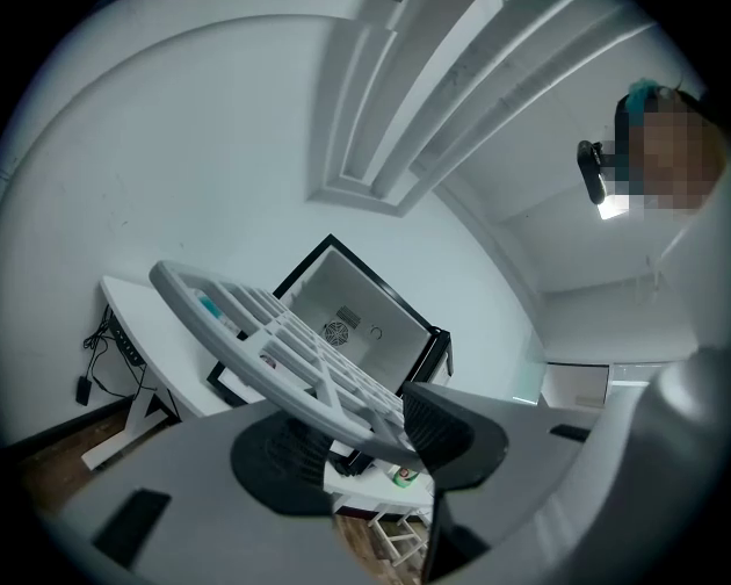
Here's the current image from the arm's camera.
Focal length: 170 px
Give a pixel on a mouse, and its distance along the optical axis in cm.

not visible

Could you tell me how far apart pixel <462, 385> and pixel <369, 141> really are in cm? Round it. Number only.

182

